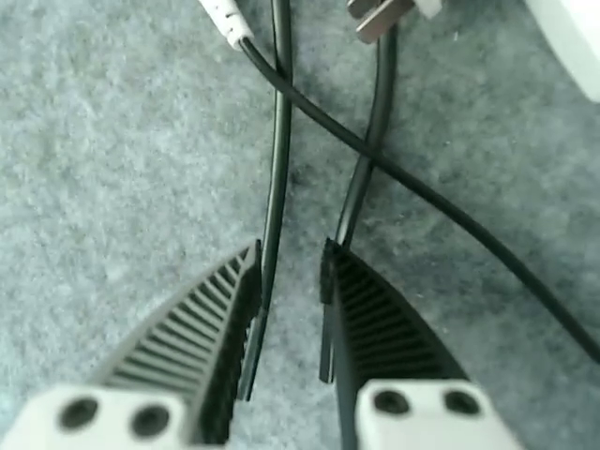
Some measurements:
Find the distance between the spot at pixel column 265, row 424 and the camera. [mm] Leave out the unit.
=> 135
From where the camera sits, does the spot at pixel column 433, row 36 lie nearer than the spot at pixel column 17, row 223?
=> Yep
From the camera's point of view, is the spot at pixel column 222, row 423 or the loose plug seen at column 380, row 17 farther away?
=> loose plug seen at column 380, row 17
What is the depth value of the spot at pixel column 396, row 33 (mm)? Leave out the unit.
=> 124
